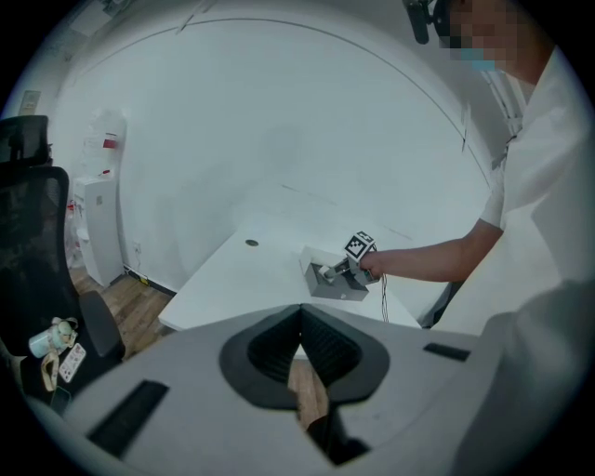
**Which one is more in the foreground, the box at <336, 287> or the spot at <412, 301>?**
box at <336, 287>

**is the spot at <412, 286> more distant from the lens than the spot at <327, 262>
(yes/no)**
yes

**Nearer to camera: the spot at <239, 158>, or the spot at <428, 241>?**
spot at <239, 158>

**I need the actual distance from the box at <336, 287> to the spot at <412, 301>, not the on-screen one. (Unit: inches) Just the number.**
52.0

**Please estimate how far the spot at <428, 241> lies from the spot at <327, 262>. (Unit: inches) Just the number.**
38.6

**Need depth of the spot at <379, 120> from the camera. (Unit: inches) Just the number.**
23.8

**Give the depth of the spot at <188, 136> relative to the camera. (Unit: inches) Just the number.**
21.8

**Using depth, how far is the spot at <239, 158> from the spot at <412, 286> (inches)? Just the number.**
65.3

